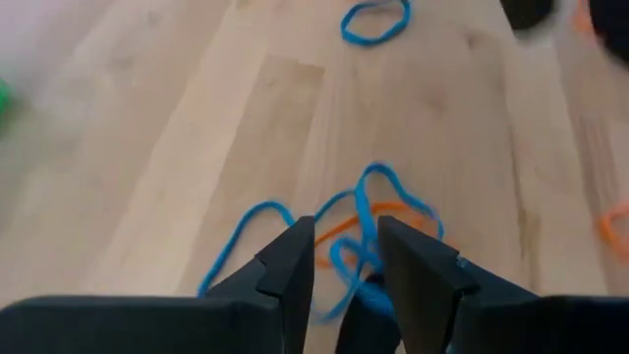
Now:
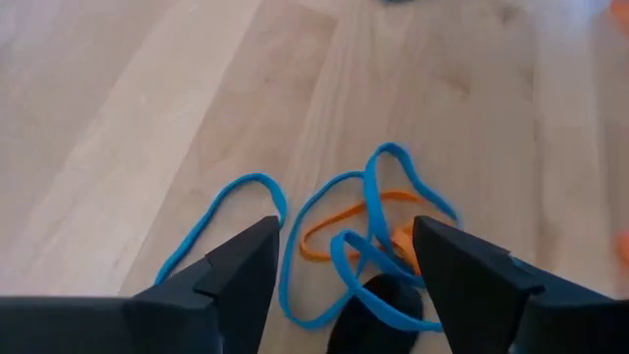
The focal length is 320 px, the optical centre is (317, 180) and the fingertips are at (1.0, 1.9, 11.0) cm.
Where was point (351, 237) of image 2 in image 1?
[347, 244]
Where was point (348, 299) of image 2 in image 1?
[353, 294]
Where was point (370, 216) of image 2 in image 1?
[362, 226]
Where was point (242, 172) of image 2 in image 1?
[258, 200]
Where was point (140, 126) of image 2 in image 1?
[178, 170]
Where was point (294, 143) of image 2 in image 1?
[297, 172]
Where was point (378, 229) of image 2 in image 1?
[371, 236]
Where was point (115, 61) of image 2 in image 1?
[157, 121]
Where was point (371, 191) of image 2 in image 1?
[363, 204]
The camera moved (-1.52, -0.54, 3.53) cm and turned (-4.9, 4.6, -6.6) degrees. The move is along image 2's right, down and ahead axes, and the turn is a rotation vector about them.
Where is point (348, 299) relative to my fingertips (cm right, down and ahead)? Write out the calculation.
In image 1: (353, 294)
Lens distortion: small
Corrected for the turn = (353, 294) rotated by (4.9, -4.6, 6.6) degrees = (315, 265)
Parallax in y = 265 - 299 = -34 px
Pixels from centre = 265 - 180 = 85 px
Depth = (focal length * move down - pixels from centre * move ahead) / parallax = (320 * (-0.54) - 85 * 3.53) / (-34) = (-172.8 - 300.05) / (-34) = -472.85 / (-34) = 13.9 cm
Right of the camera = (x - centre x) * depth / focal length = (348 - 317) * 13.9 / 320 = 1.3 cm
Down from the camera = (y - centre y) * depth / focal length = (299 - 180) * 13.9 / 320 = 5.2 cm
Offset = (right, down, depth) - fingertips = (1.3, 5.2, 13.9) - (1.0, 1.9, 11.0) = (0.3, 3.3, 2.9) cm
If I closed now, would that point be between the fingertips? no
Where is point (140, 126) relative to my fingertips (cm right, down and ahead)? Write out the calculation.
In image 1: (178, 170)
Lens distortion: small
Corrected for the turn = (178, 170) rotated by (4.9, -4.6, 6.6) degrees = (149, 123)
Parallax in x = 149 - 140 = 9 px, too small to triangulate
Depth by eye: about 15.3 cm
Right of the camera = (x - centre x) * depth / focal length = (140 - 317) * 15.3 / 320 = -8.5 cm
Down from the camera = (y - centre y) * depth / focal length = (126 - 180) * 15.3 / 320 = -2.6 cm
Offset = (right, down, depth) - fingertips = (-8.5, -2.6, 15.3) - (1.0, 1.9, 11.0) = (-9.5, -4.5, 4.3) cm
If I closed now, would that point be between the fingertips? no
